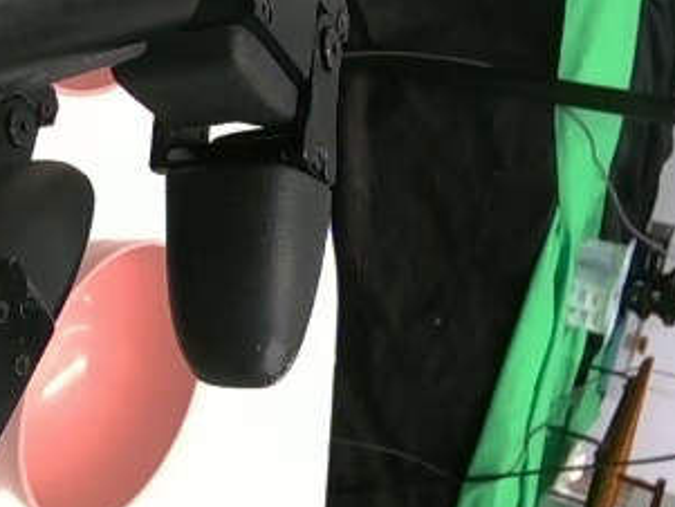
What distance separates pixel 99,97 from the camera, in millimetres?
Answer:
374
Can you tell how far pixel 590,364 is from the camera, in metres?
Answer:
1.408
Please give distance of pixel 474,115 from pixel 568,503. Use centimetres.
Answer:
87.6
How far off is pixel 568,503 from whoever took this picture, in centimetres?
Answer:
152.8
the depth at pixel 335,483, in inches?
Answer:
45.8
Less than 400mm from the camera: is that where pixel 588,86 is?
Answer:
No.
